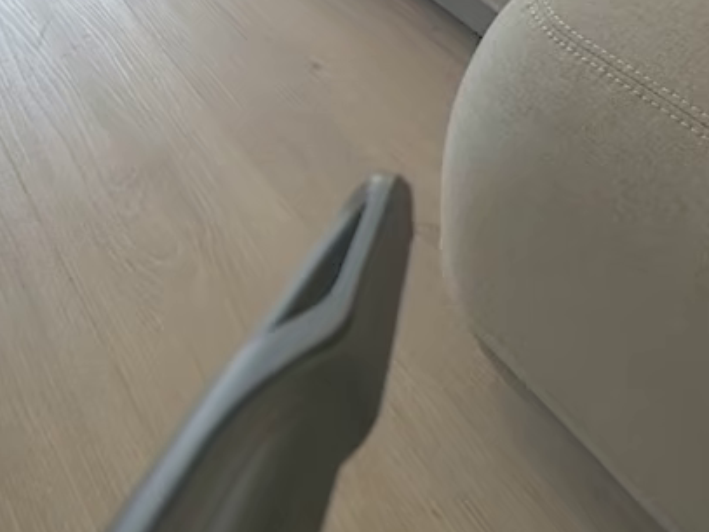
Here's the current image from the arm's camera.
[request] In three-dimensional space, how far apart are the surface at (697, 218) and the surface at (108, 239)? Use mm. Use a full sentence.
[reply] The distance from the surface at (697, 218) to the surface at (108, 239) is 584 millimetres.
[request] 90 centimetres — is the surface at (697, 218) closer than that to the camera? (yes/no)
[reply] Yes
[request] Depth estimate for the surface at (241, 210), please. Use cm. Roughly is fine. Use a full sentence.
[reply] The estimated depth of the surface at (241, 210) from the camera is 84 centimetres.
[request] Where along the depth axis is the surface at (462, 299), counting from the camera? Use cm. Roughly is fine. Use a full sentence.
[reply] The surface at (462, 299) appears at a camera distance of 58 centimetres.
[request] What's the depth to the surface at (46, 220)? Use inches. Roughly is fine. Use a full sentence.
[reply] The estimated depth of the surface at (46, 220) from the camera is 34 inches.
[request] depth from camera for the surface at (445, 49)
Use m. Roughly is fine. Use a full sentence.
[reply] Measured from the camera, the surface at (445, 49) is 1.01 metres away.
